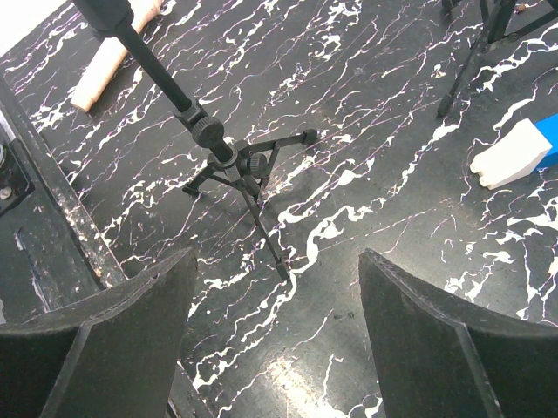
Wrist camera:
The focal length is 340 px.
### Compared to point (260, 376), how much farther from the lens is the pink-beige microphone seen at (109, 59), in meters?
About 0.201m

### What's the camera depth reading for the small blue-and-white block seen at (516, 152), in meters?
About 0.289m

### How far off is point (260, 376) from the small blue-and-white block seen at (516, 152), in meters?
About 0.300m

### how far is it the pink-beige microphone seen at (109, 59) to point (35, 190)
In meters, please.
About 0.223m

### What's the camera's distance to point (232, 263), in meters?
About 0.362m

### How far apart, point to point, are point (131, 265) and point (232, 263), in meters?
About 0.128m

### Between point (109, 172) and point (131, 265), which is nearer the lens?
Point (131, 265)

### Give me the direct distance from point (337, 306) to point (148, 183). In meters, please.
About 0.279m

